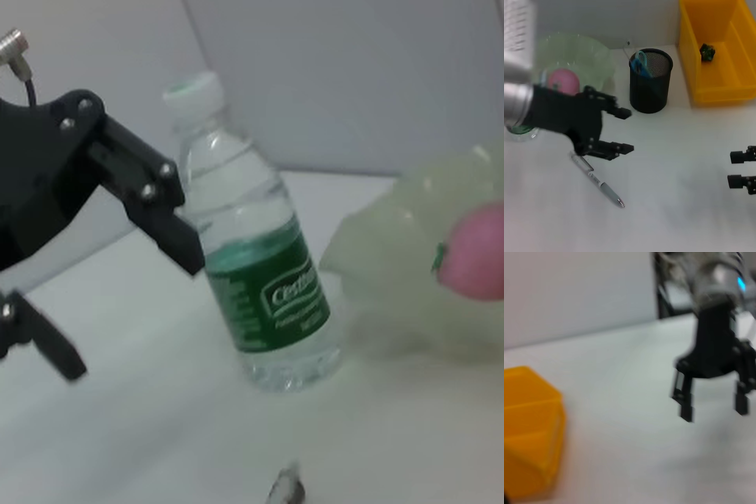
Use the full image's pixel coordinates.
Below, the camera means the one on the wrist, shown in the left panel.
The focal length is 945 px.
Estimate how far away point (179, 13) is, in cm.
93.5
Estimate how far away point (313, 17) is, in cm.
76.6
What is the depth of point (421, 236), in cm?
58.6
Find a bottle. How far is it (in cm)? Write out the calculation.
Location: (256, 256)
Opposite edges: (190, 80), (304, 386)
Size in the image = sqrt((304 - 190)^2 + (386 - 80)^2) = 327 px
Physical size ≈ 18.2 cm
Distance = focal length * physical size / size in the image = 945 * 18.2 / 327 = 52.6 cm
